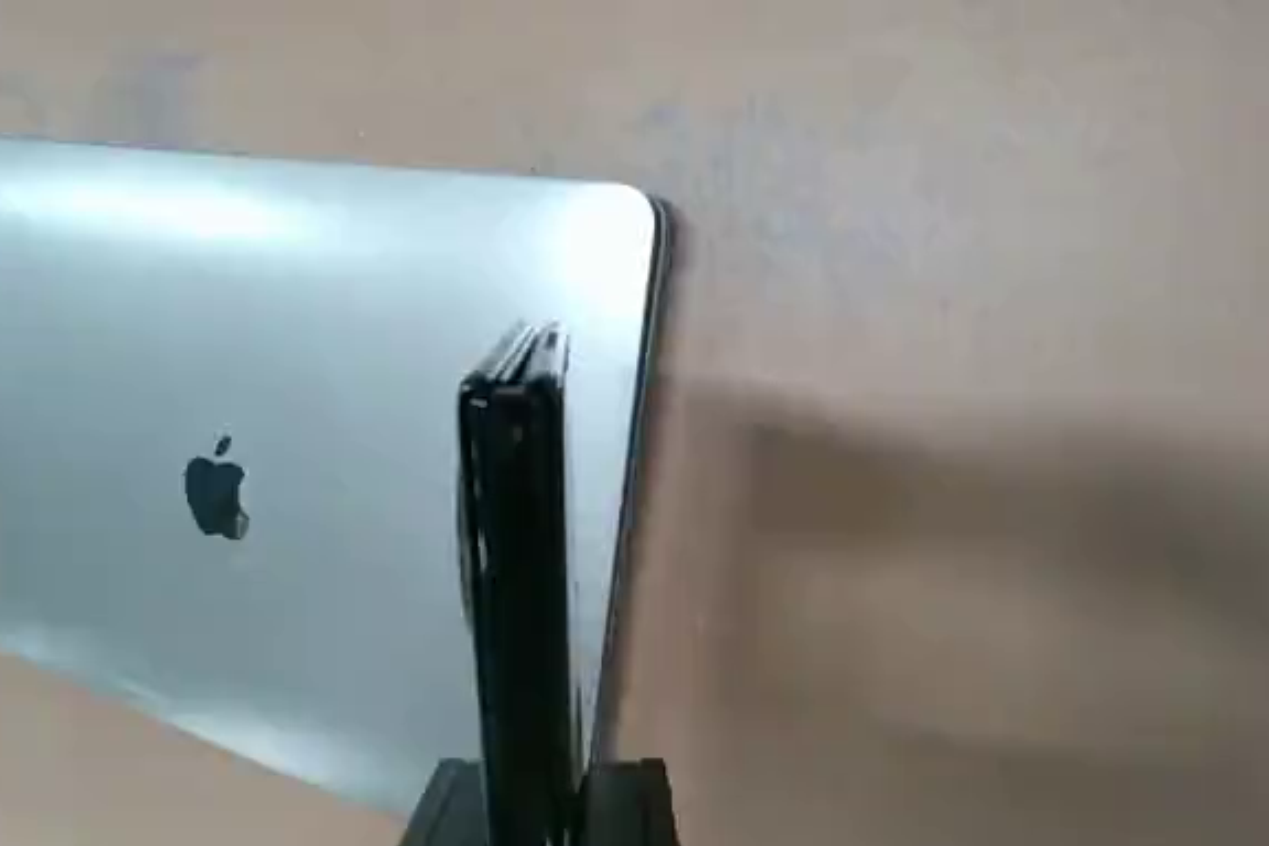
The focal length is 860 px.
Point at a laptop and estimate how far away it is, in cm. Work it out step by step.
Location: (212, 353)
Opposite edges: (254, 759), (300, 162)
Span in pixels = √((300 - 254)² + (759 - 162)²) = 599 px
Actual span ≈ 21.1 cm
Distance from the camera = focal length × actual span / span in pixels = 860 × 21.1 / 599 = 30.3 cm
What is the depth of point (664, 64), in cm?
21.6
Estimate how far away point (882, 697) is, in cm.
22.6
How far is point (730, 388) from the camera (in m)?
0.226
